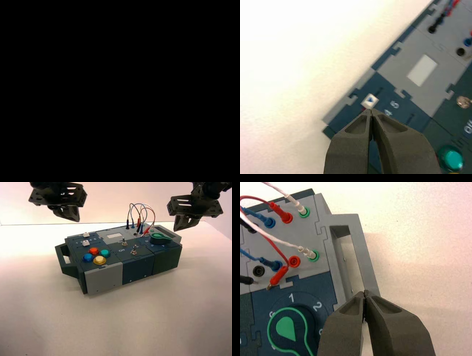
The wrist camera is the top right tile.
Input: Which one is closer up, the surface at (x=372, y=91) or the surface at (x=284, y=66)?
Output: The surface at (x=372, y=91)
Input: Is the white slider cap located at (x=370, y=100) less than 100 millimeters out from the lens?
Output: No
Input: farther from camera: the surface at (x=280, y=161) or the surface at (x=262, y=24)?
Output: The surface at (x=262, y=24)
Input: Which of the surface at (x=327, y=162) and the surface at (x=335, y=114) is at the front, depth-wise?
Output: The surface at (x=327, y=162)
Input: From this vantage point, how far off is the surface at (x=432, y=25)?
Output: Roughly 244 millimeters
